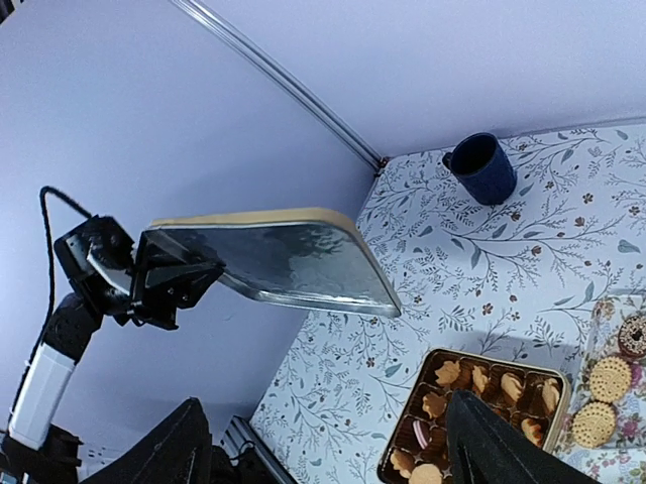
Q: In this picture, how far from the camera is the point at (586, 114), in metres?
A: roughly 0.420 m
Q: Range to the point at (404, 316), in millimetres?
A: roughly 531 mm
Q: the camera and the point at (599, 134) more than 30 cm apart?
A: yes
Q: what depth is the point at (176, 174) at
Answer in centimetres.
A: roughly 63.7 cm
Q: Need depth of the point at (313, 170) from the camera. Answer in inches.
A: roughly 31.9 in
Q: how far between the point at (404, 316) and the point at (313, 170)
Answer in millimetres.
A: roughly 428 mm
